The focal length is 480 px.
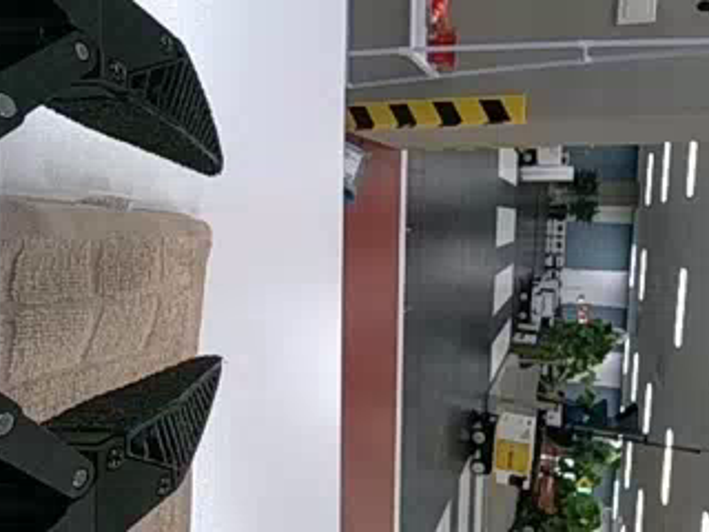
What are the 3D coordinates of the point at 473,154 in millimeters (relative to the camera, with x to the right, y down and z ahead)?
(1212, -1140, 4789)

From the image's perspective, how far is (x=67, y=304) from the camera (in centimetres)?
20.4

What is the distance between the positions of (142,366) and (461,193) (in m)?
4.425

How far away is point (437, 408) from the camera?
4037 mm

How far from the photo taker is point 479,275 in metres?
5.423

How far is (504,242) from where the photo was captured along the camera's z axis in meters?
7.055

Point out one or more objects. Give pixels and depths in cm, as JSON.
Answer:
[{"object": "yellow panel", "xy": [512, 457], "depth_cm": 513.1}]

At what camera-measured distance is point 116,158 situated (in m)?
0.233

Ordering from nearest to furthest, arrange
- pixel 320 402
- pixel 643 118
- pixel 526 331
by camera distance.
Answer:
pixel 320 402 < pixel 643 118 < pixel 526 331

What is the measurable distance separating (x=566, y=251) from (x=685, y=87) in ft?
33.197

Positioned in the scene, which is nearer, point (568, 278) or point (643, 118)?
point (643, 118)

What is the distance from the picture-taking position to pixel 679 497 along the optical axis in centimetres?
657.3

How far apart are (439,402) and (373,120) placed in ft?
9.318

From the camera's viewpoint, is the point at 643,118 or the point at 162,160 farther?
the point at 643,118

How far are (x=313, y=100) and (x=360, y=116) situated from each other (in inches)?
68.83

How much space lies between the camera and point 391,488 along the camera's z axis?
3132mm

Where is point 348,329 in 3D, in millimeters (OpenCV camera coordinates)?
(-22, 322, 2472)

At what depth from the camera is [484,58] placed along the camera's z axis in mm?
1729
